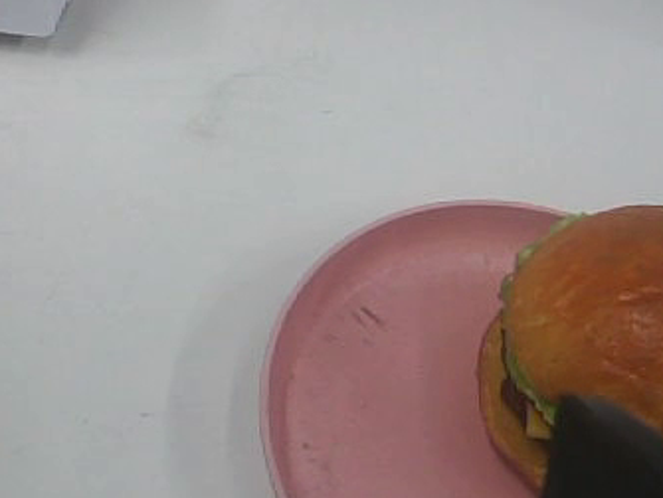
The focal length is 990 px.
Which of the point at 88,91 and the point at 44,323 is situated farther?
the point at 88,91

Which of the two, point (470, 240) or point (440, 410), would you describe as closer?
point (440, 410)

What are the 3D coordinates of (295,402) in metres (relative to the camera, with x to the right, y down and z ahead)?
(-0.015, 0.062, 0.402)

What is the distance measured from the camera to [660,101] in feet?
1.826

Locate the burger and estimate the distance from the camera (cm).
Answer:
(662, 336), 33.2 cm

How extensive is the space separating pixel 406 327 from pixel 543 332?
93mm

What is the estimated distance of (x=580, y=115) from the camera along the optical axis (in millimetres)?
542

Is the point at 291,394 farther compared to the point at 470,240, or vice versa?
the point at 470,240

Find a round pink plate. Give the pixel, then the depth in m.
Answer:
[394, 449], 0.396 m

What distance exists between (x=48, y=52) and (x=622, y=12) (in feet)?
1.110

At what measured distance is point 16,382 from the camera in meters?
0.399

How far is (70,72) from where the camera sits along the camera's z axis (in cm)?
51.6

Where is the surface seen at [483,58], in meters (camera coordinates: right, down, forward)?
(0.086, -0.108, 0.563)

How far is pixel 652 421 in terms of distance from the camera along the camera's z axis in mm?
332

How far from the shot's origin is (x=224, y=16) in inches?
22.03

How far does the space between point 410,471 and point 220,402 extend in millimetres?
81

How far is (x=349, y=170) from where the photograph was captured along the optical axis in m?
0.495

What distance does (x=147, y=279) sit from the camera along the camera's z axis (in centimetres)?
43.8

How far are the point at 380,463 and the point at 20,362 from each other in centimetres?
15.3
